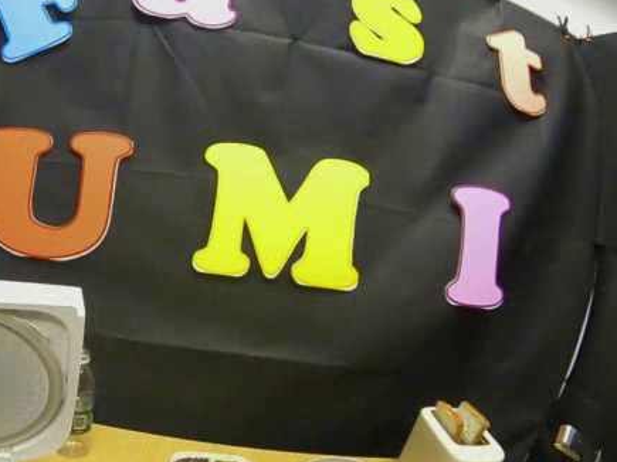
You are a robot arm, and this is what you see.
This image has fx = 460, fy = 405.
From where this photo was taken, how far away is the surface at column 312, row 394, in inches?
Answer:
The camera is 38.1 in from the surface at column 312, row 394.
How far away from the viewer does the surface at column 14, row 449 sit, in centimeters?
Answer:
I'd estimate 38.4 cm.
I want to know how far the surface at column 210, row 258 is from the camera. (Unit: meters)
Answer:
Roughly 0.917 m from the viewpoint.
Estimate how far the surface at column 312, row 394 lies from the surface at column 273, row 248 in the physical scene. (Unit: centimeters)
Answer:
I get 38.0 cm.
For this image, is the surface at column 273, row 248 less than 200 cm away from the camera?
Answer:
Yes
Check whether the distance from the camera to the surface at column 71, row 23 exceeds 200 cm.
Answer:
No
